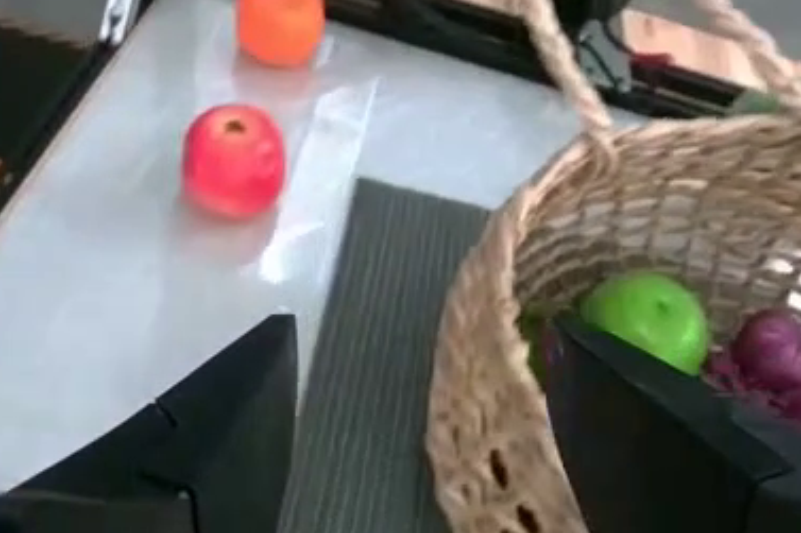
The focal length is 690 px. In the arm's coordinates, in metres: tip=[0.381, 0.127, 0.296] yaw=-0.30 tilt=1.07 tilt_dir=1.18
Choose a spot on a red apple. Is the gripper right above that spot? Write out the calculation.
Red apple: at (234, 158)
Where the gripper would land: below the image
Error right in the image ≈ -0.060 m
Error up in the image ≈ 0.273 m
Image right, in the arm's axes = (cos(yaw), sin(yaw)) = (cos(-0.30), sin(-0.30)) = (0.955, -0.296)
Image up, in the arm's axes = (-sin(yaw), cos(yaw)) = (0.296, 0.955)
Move = error right × image right + error up × image up = -0.060 × (0.955, -0.296) + 0.273 × (0.296, 0.955) = (0.024, 0.278) m
Target = tip + move = (0.381, 0.127) + (0.024, 0.278) = (0.405, 0.405) m
Distance to move = √(0.024² + 0.278²) = 0.279 m
Lined up (within 0.02 m)? 0.279 ≥ 0.02, so no
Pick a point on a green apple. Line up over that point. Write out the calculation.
Green apple: at (644, 317)
Where the gripper would land: below the image
Error right in the image ≈ 0.193 m
Error up in the image ≈ 0.173 m
Image right, in the arm's axes = (cos(yaw), sin(yaw)) = (cos(-0.30), sin(-0.30)) = (0.955, -0.296)
Image up, in the arm's axes = (-sin(yaw), cos(yaw)) = (0.296, 0.955)
Move = error right × image right + error up × image up = 0.193 × (0.955, -0.296) + 0.173 × (0.296, 0.955) = (0.236, 0.108) m
Target = tip + move = (0.381, 0.127) + (0.236, 0.108) = (0.617, 0.235) m
Distance to move = √(0.236² + 0.108²) = 0.260 m
Already lined up (within 0.02 m)? 0.260 ≥ 0.02, so no
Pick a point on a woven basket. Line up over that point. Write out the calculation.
Woven basket: at (695, 217)
Where the gripper would land: below the image
Error right in the image ≈ 0.237 m
Error up in the image ≈ 0.242 m
Image right, in the arm's axes = (cos(yaw), sin(yaw)) = (cos(-0.30), sin(-0.30)) = (0.955, -0.296)
Image up, in the arm's axes = (-sin(yaw), cos(yaw)) = (0.296, 0.955)
Move = error right × image right + error up × image up = 0.237 × (0.955, -0.296) + 0.242 × (0.296, 0.955) = (0.298, 0.161) m
Target = tip + move = (0.381, 0.127) + (0.298, 0.161) = (0.679, 0.288) m
Distance to move = √(0.298² + 0.161²) = 0.339 m
Already lined up (within 0.02 m)? 0.339 ≥ 0.02, so no
